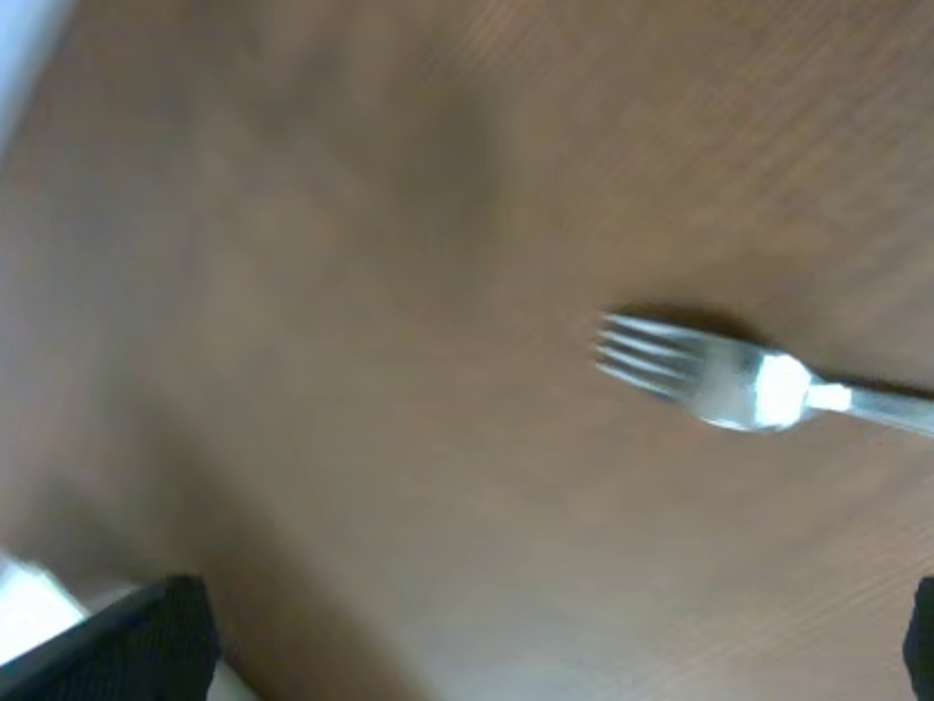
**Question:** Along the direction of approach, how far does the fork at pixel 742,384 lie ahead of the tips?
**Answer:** 12.8 cm.

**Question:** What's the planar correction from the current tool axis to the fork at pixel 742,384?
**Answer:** 5.8 cm to the right, 3.3 cm down.

